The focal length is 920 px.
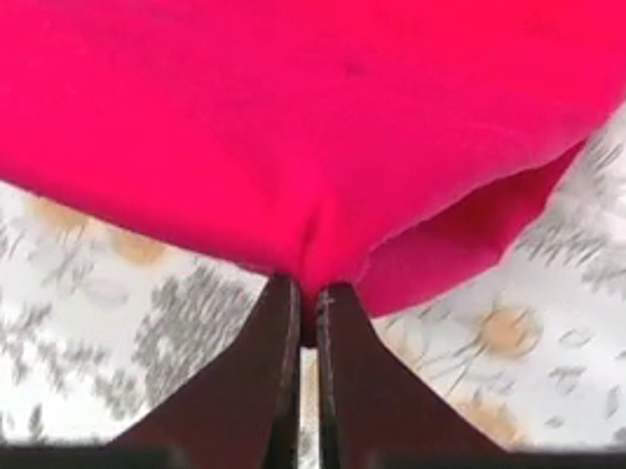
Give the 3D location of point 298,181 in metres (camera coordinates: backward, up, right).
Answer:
(-0.139, 0.008, -0.002)

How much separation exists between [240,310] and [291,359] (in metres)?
0.234

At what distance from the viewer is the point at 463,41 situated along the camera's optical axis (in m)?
0.295

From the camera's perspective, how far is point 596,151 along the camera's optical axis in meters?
0.288

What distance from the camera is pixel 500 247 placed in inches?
11.36

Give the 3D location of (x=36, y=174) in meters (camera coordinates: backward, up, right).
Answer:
(-0.164, 0.011, -0.049)

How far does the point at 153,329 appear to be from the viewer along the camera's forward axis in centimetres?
35.3

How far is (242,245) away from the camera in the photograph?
0.146 metres

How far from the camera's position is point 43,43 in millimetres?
165

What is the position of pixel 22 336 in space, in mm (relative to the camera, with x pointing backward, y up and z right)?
(-377, -41, -118)

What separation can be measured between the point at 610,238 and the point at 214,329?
0.144 meters

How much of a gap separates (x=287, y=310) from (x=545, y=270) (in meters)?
0.189

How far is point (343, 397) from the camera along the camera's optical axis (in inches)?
3.66

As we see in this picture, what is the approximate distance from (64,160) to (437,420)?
9.6 cm

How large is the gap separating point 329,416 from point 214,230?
0.065 m

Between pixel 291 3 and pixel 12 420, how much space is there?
204 millimetres

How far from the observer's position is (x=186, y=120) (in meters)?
0.150

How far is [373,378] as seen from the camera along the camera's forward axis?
0.098 m
